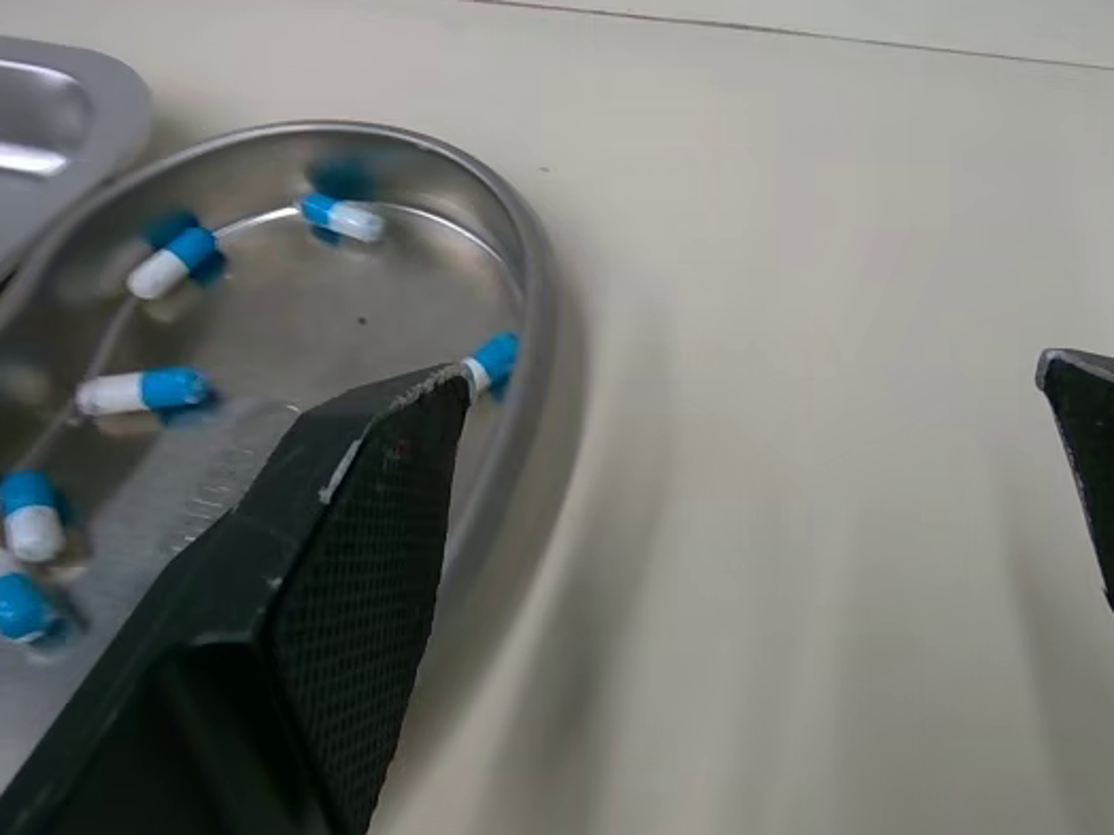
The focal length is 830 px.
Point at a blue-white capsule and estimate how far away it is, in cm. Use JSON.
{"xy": [160, 387], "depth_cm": 16.6}
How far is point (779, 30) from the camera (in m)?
0.26
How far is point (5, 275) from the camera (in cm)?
16.8
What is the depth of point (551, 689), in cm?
12.6
